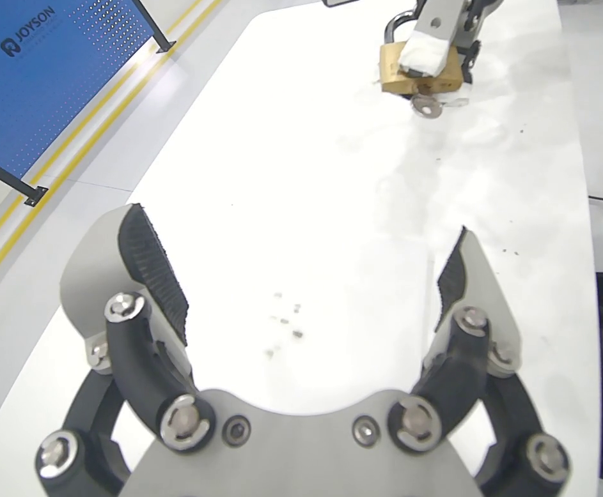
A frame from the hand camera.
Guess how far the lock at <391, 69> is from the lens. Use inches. Looks like 6.4 inches.
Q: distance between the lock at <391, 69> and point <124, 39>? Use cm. ~252.1 centimeters
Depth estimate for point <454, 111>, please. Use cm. Close to 35.9 centimeters.
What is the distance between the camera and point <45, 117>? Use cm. I'd estimate 168.0 centimeters.
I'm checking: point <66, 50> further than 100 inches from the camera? No.
